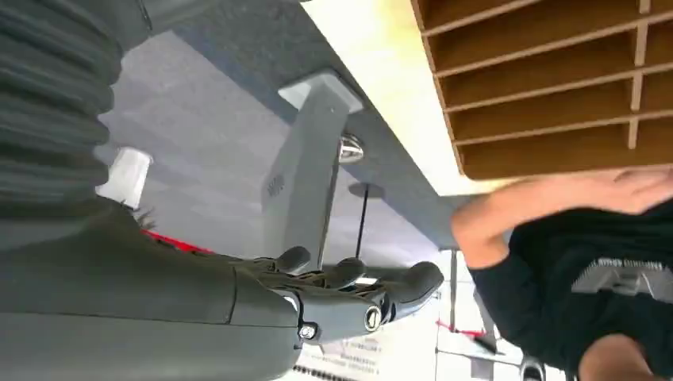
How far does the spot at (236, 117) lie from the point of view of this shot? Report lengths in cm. The depth is 199.4 cm.
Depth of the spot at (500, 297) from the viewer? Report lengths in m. About 0.755 m from the camera.
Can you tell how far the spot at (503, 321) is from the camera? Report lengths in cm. It's about 78.6 cm away.
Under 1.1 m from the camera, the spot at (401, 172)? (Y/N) N
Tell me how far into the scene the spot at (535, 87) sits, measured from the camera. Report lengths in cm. Its depth is about 19.1 cm.
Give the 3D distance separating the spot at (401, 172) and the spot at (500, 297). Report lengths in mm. Just about 1529 mm.
